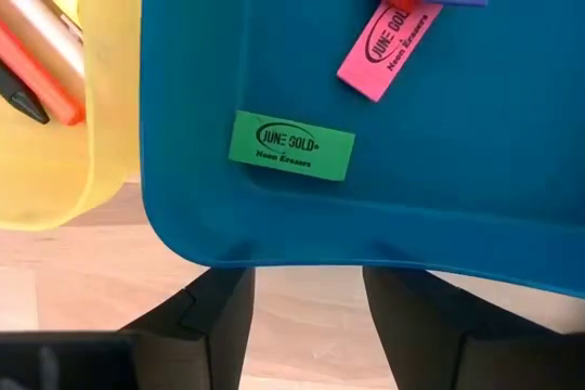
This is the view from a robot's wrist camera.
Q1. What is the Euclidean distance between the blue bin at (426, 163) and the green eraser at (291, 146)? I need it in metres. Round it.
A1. 0.06 metres

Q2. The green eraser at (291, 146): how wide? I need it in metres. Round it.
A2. 0.02 metres

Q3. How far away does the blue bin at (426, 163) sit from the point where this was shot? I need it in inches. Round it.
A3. 6 inches

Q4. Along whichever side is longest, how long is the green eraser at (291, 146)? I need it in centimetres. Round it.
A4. 5 centimetres

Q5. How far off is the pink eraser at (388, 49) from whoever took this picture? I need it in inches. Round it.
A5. 5 inches

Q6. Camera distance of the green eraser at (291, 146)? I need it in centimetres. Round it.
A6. 15 centimetres

